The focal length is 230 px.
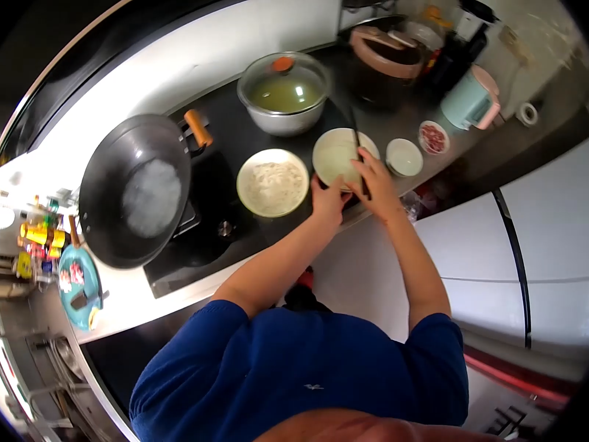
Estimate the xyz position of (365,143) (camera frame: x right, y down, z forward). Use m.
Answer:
(0.165, -0.173, 0.478)

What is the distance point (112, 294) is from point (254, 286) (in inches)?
25.03

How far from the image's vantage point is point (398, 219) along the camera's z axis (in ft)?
1.360

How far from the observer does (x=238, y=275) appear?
362 mm

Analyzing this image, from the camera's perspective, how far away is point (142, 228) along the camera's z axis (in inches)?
19.94

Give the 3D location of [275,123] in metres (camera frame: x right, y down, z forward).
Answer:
(-0.042, -0.226, 0.490)

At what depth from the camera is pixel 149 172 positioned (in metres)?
0.528

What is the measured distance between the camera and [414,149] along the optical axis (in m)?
0.556

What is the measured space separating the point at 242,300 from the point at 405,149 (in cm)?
55.7

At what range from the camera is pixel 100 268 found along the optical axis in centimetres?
57.5

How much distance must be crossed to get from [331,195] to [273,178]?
13.8cm

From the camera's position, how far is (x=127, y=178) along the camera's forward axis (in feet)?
1.702

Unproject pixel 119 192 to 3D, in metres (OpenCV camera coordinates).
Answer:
(-0.487, -0.071, 0.488)

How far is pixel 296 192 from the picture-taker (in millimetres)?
493

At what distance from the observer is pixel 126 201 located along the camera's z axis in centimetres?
51.2
